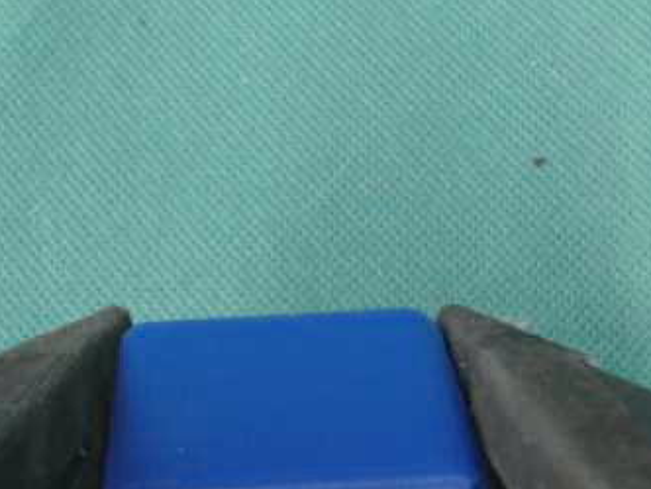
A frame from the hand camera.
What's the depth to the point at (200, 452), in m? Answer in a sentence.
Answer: Along the camera's viewing axis, the point at (200, 452) is 0.125 m out.
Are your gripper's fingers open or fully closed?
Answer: Open, with the fingers apart.
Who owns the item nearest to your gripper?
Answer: I can't tell who owns it from this photo.
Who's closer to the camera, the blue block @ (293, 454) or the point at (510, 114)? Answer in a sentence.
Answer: When the blue block @ (293, 454) and the point at (510, 114) are compared by distance to the camera, the closer is the blue block @ (293, 454).
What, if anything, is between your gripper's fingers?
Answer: A smooth blue object with a flat, rectangular-looking face is between my fingers.
